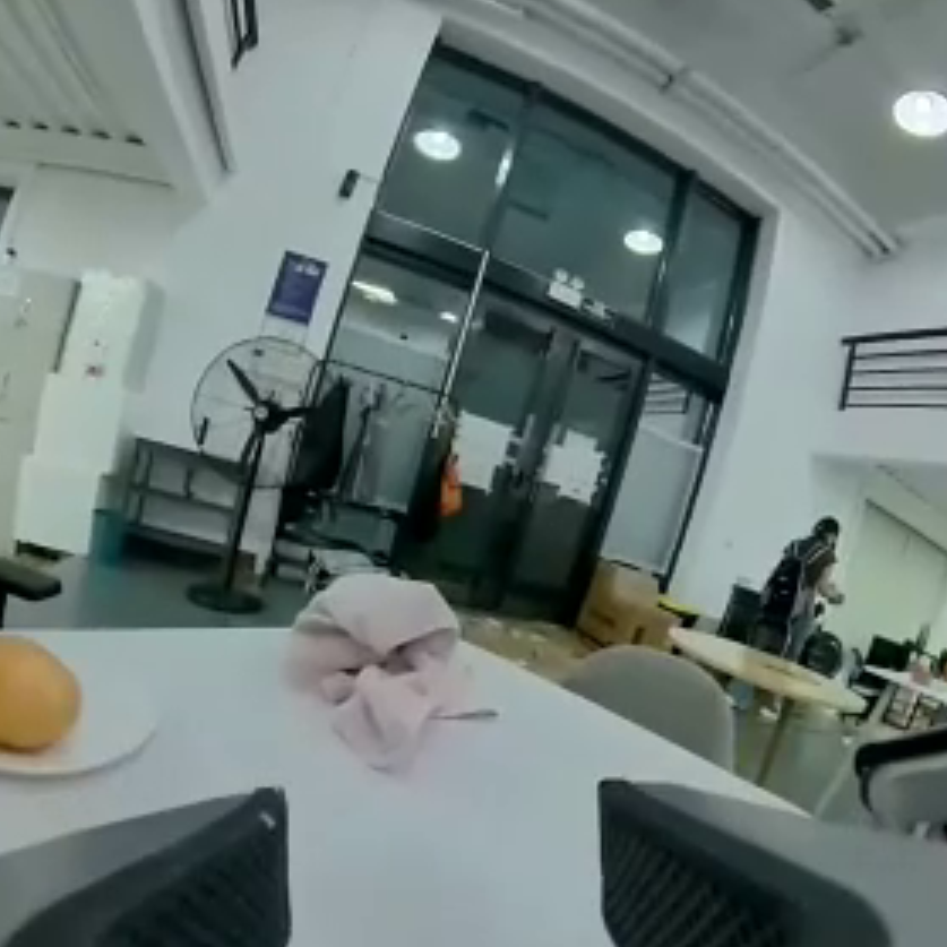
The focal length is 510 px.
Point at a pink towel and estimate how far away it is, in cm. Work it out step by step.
Position in the image: (368, 643)
Endpoints: (329, 702), (452, 617)
Size in pixels = sqrt((452 - 329)^2 + (702 - 617)^2) = 150 px
Real size: about 13.5 cm
Distance from the camera = focal length * real size / size in pixels = 510 * 13.5 / 150 = 45.9 cm
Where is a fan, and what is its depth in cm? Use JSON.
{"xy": [249, 388], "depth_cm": 243.2}
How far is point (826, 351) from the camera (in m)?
4.215
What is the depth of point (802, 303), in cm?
405.9
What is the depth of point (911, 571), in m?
4.714
